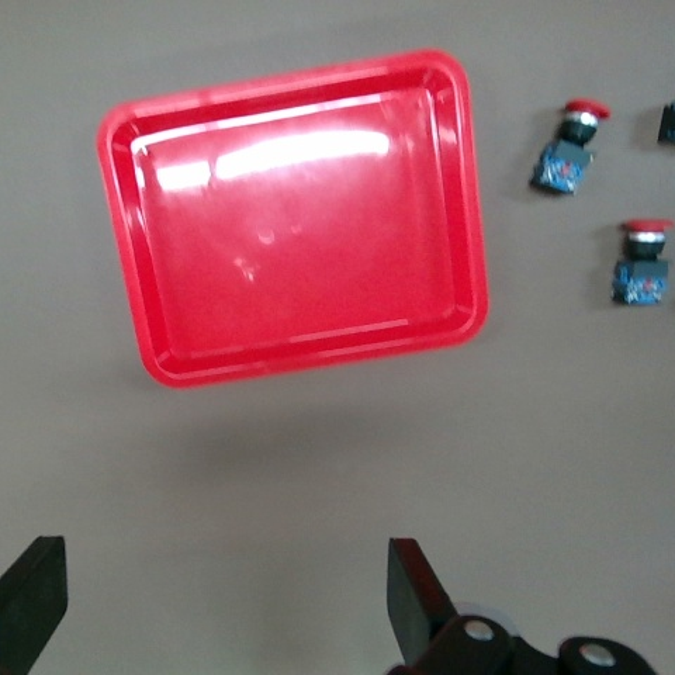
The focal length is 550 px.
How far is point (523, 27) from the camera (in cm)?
48.8
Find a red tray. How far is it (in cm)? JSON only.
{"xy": [297, 211], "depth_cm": 51.7}
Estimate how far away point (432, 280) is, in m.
0.530
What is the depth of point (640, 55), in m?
0.493
